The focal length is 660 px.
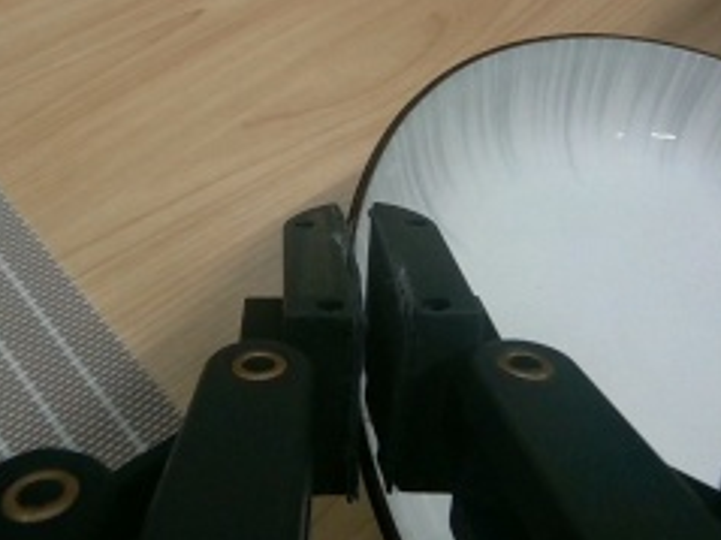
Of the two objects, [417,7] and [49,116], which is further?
[417,7]

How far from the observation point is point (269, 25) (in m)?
0.24

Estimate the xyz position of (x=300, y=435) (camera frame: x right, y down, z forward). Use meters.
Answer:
(-0.006, 0.016, 0.064)

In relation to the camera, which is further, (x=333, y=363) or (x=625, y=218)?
(x=625, y=218)

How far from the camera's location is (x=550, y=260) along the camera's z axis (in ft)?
0.66

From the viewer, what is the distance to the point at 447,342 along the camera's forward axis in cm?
8.2

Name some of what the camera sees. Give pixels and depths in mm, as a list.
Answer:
- top plate (677, 270): 207 mm

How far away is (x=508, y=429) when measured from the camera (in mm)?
66

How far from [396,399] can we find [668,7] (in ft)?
0.87

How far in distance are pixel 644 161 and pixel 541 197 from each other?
0.124 feet

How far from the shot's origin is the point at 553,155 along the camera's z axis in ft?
0.69

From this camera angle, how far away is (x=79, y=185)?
195 mm

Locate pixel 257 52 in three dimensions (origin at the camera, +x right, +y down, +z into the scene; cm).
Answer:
(-3.8, -8.0, 23.6)

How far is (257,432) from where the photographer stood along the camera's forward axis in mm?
64

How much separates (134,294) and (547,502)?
146 mm

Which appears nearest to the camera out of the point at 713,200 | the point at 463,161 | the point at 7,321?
the point at 7,321

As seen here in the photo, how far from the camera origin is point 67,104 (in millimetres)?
212

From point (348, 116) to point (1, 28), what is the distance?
0.437ft
